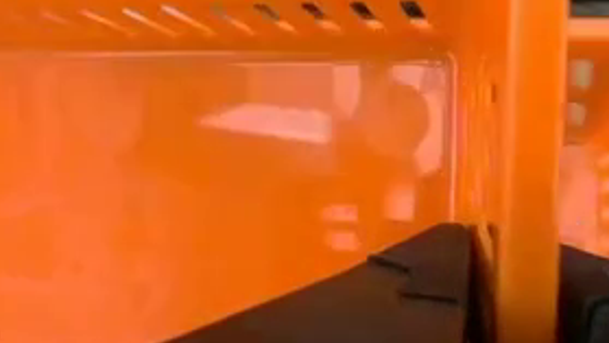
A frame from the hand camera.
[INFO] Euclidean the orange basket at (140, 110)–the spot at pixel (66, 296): 0.052 meters
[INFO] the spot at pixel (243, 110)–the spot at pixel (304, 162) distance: 0.020 meters
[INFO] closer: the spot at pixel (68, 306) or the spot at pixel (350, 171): The spot at pixel (350, 171)
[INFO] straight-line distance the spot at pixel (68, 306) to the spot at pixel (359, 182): 0.083 meters
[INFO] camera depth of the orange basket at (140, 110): 0.184 meters
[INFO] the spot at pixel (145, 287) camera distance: 0.186 meters
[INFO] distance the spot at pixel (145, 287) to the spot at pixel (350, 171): 0.061 meters
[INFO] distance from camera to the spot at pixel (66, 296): 0.193 meters
